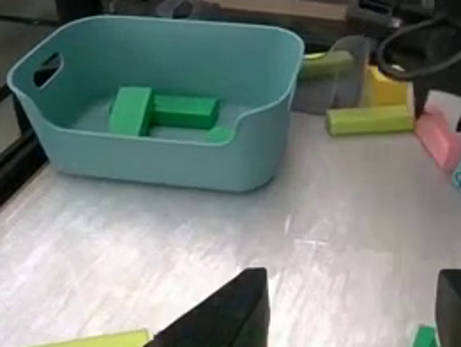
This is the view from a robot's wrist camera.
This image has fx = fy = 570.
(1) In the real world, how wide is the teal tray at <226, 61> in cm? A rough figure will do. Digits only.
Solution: 20
